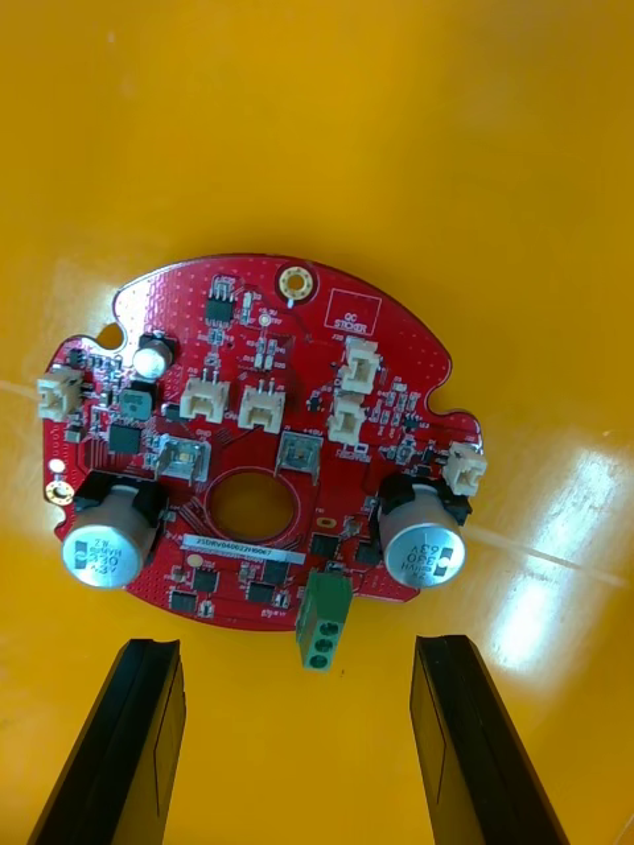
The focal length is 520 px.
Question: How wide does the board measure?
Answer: 3.5 inches

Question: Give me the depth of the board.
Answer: 4.2 inches

